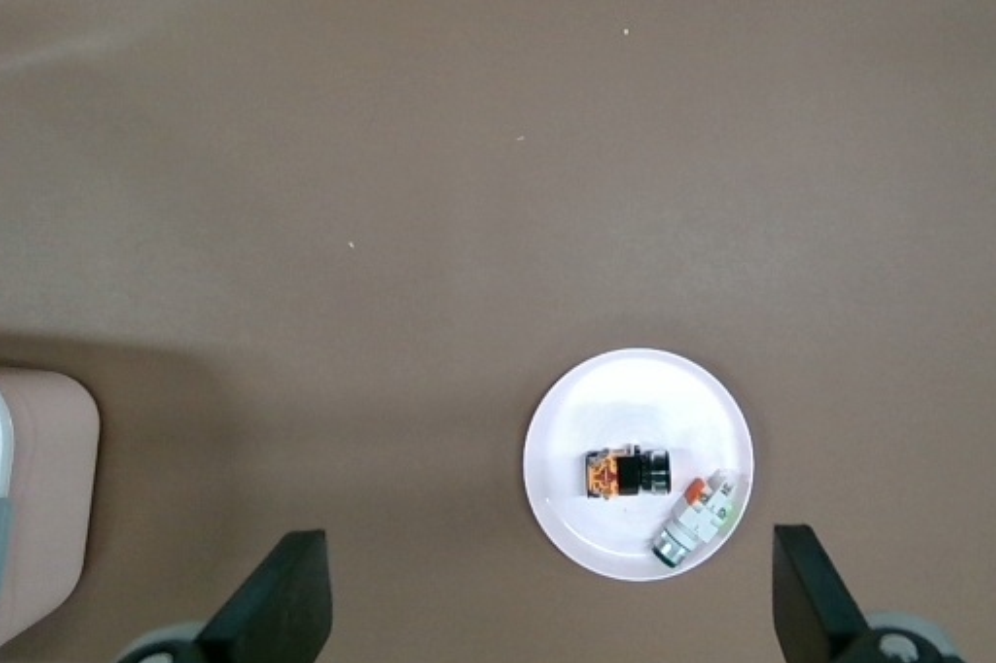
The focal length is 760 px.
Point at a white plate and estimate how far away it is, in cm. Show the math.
Location: (648, 399)
Endpoints: (638, 348), (638, 580)
Apparent size = 580 - 348 = 232 px
Actual size ~ 18.4 cm
Distance = focal length * actual size / apparent size = 760 * 18.4 / 232 = 60.3 cm
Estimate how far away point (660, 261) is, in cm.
63.3
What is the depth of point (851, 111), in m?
0.643
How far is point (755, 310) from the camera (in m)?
0.630
